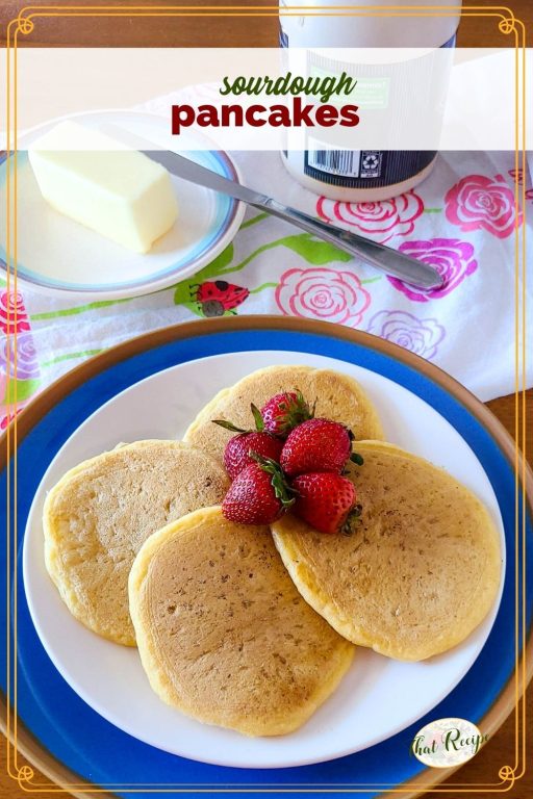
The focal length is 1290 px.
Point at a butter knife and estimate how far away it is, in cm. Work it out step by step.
Pixel: (289, 215)
Endpoints: (105, 131), (439, 284)
Span in pixels = sqrt((439 - 105)^2 + (284 - 131)^2) = 367 px
Real span: about 20.7 cm
Depth = focal length * real span / span in pixels = 1290 * 20.7 / 367 = 72.8 cm
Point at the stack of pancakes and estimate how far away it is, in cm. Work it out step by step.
Pixel: (265, 582)
Endpoints: (47, 560), (500, 566)
Span in pixels = sqrt((500 - 47)^2 + (566 - 560)^2) = 453 px
Real span: about 19.1 cm
Depth = focal length * real span / span in pixels = 1290 * 19.1 / 453 = 54.4 cm
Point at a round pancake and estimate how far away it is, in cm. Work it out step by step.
Pixel: (231, 627)
Endpoints: (152, 536), (306, 719)
Span in pixels = sqrt((306 - 152)^2 + (719 - 536)^2) = 239 px
Real span: about 9.8 cm
Depth = focal length * real span / span in pixels = 1290 * 9.8 / 239 = 52.9 cm
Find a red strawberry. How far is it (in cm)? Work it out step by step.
Pixel: (257, 494)
Endpoints: (230, 520), (281, 471)
Span in pixels = sqrt((281 - 230)^2 + (520 - 471)^2) = 71 px
Real span: about 2.9 cm
Depth = focal length * real span / span in pixels = 1290 * 2.9 / 71 = 52.7 cm
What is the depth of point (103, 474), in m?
0.575
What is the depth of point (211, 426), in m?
0.594
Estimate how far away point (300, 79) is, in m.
0.688
